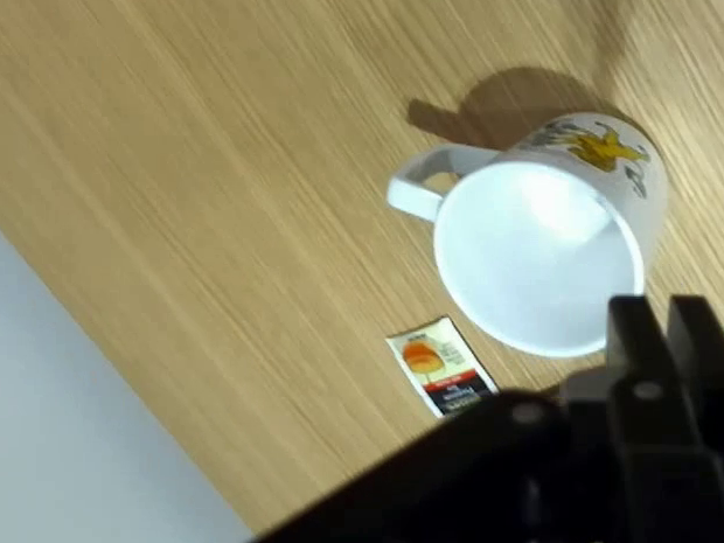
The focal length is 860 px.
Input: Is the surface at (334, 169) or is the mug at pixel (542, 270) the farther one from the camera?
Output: I'd go with the surface at (334, 169).
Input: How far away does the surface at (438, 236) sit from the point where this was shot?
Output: I'd say 36.9 centimeters.
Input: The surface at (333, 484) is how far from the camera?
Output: 65.1 centimeters or so.
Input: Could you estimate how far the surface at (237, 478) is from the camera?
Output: The depth is 71.2 centimeters.
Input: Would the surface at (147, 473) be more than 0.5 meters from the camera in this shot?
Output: yes
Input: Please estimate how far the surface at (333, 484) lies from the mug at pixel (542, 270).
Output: Somewhere around 31.3 centimeters.
